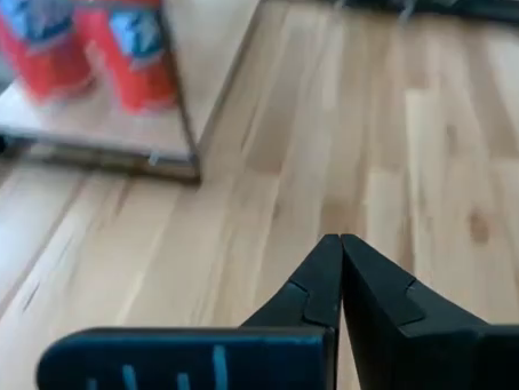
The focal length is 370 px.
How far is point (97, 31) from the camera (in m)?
0.28
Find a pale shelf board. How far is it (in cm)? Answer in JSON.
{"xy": [212, 2], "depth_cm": 48.2}
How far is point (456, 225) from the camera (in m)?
0.35
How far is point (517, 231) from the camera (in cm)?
35.5
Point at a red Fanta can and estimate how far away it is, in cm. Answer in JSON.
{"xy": [29, 24], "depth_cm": 28.1}
